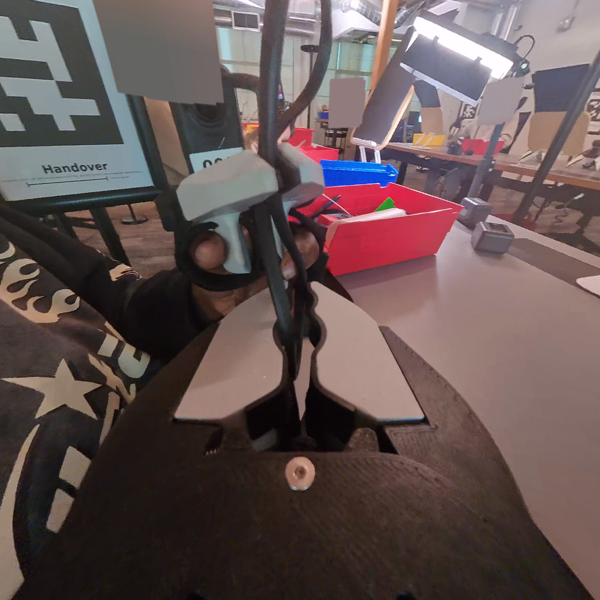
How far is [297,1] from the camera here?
471.0 centimetres

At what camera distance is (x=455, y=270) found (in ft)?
1.600

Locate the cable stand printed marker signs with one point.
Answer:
[61,107]

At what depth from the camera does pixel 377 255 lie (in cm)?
45.7

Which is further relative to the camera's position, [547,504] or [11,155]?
[11,155]

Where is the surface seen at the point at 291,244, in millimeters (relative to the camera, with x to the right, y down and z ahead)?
(-3, -23, 104)

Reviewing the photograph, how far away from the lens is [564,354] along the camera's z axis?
322 mm

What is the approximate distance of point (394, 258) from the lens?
0.485m

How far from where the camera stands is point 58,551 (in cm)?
4.3

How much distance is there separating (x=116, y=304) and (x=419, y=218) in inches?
18.36

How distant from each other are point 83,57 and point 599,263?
98.7 centimetres

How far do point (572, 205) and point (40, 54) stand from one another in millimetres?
2189

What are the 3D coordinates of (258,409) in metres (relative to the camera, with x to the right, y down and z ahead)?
(-0.011, 0.029, 0.067)

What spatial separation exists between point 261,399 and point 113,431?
0.036m

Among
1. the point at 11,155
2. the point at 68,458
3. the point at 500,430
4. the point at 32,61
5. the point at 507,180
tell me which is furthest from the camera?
the point at 507,180

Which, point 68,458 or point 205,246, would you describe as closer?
point 205,246

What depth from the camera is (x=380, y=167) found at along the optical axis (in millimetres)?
1027

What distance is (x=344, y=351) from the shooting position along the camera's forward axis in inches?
3.29
